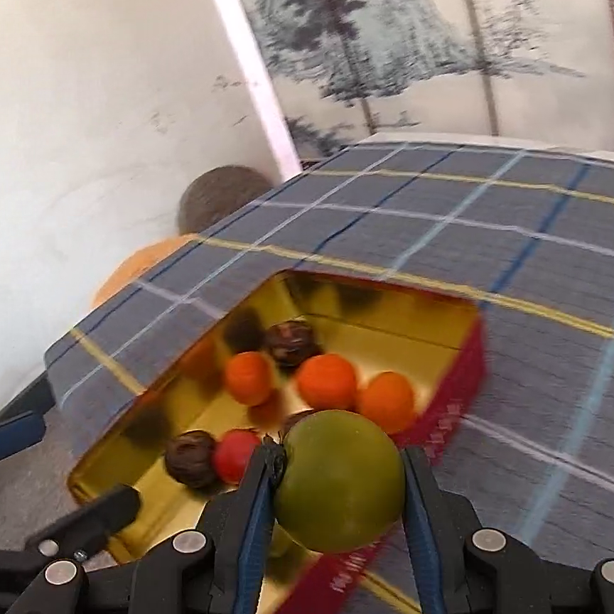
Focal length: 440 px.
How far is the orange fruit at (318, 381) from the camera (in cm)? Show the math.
Actual span ≈ 3.8 cm
Endpoints: (295, 381), (357, 381)
Span in the image = 357 - 295 = 62 px
Depth = focal length × actual span / span in the image = 440 × 3.8 / 62 = 27.0 cm
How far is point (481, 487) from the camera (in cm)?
21.3
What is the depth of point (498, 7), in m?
0.784
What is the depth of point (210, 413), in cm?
31.2
